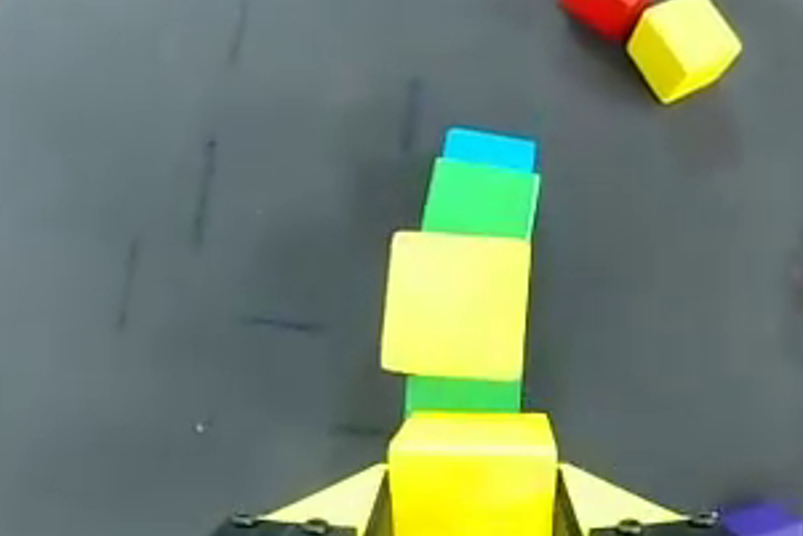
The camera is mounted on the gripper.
If you rotated the image a full 360 degrees, which side of the purple cube seen at (774, 534) would the green cube seen at (473, 196) be on, left or right?
=> Left.
If the box drawn around the purple cube seen at (774, 534) is expanded until it covers the green cube seen at (473, 196) too, which vertical edge of the box stays where it was, the left or right one?
=> Right.
